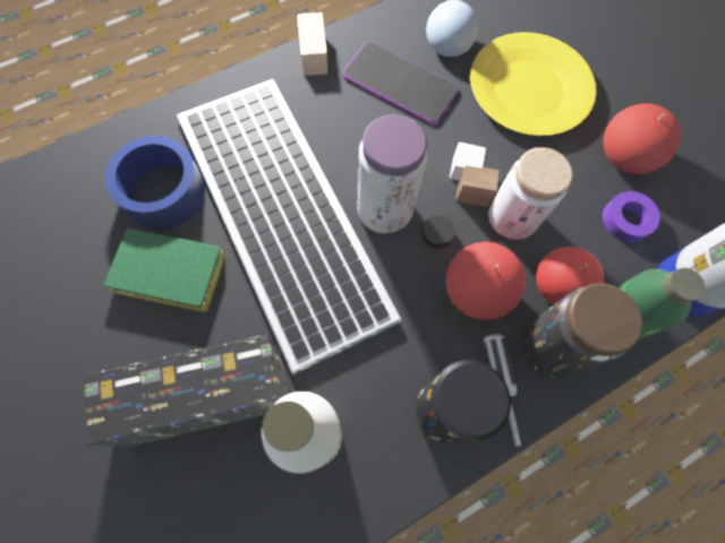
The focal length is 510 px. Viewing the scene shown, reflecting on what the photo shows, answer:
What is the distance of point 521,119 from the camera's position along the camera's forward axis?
654 mm

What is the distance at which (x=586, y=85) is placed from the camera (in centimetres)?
66.6

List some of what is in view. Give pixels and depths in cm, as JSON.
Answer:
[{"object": "box", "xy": [313, 44], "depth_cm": 64.7}, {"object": "bottle", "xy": [297, 430], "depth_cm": 30.6}, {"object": "can", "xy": [465, 403], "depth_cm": 42.1}]

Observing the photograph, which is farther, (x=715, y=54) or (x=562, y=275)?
(x=715, y=54)

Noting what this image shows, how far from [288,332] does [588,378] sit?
0.33 metres

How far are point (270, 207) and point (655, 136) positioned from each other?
1.466 ft

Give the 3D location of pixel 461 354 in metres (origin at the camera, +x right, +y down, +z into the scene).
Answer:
(0.109, 0.091, 0.557)

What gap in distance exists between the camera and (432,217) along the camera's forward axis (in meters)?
0.60

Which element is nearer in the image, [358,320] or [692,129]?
[358,320]

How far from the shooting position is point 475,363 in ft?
1.42

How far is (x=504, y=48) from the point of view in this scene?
0.69m

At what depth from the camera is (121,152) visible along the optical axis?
1.893ft

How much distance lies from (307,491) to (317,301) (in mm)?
194

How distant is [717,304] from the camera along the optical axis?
535 mm

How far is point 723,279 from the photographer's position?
1.632ft

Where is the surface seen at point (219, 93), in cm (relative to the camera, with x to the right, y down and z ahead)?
(-18.8, -23.4, 66.5)

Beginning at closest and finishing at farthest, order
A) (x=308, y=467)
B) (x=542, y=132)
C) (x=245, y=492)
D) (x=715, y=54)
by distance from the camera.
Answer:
(x=308, y=467)
(x=245, y=492)
(x=542, y=132)
(x=715, y=54)

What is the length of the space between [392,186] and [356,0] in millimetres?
1705
